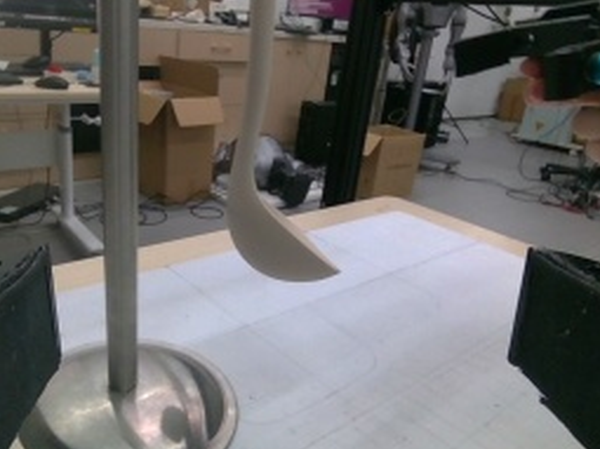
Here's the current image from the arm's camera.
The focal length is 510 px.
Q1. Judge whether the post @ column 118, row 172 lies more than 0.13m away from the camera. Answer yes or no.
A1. Yes

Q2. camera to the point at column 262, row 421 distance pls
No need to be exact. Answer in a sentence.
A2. From the viewpoint of this photo, the point at column 262, row 421 is 0.3m away.

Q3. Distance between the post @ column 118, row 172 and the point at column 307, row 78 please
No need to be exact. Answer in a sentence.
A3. From the post @ column 118, row 172 to the point at column 307, row 78 it is 3.4m.

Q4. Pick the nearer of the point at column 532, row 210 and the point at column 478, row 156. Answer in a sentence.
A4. When the point at column 532, row 210 and the point at column 478, row 156 are compared by distance to the camera, the closer is the point at column 532, row 210.

